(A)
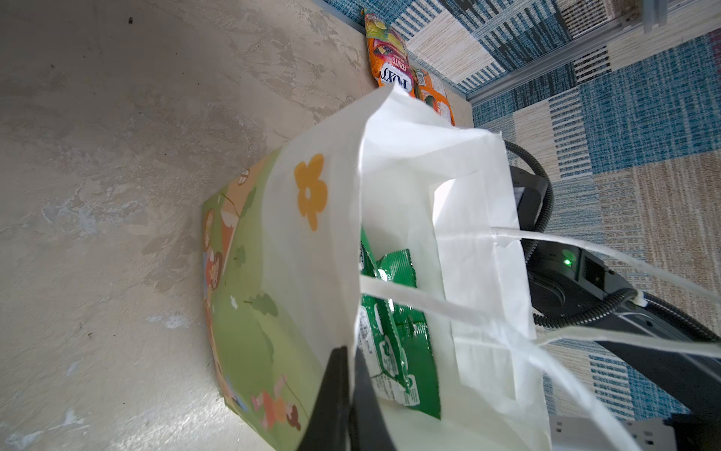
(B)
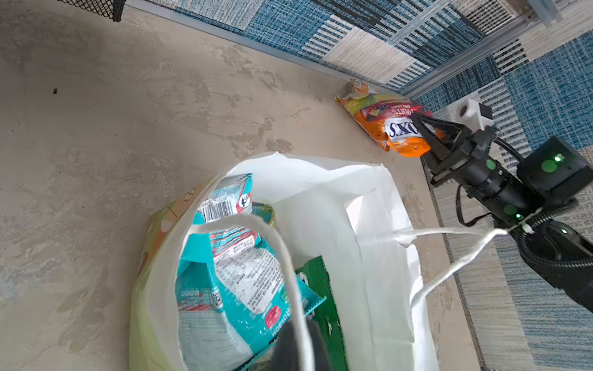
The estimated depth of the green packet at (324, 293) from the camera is 32.5 centimeters.
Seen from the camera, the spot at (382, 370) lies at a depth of 26.5 centimeters.
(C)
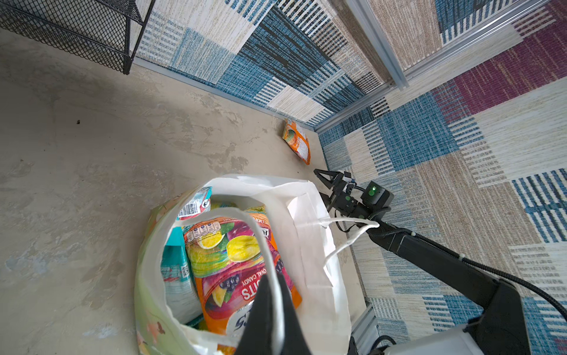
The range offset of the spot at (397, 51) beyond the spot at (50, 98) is 31.8 centimeters.
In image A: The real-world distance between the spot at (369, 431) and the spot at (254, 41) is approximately 42.9 centimeters.
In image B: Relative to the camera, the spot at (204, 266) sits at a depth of 24.1 centimeters.
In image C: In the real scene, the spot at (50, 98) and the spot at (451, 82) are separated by 101.9 centimeters, point to point.
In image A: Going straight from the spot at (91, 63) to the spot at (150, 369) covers 28.4 centimeters.
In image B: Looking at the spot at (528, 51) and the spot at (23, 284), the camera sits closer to the spot at (23, 284).
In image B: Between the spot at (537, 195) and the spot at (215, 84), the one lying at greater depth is the spot at (215, 84).
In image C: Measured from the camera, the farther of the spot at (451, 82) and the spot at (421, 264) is the spot at (451, 82).
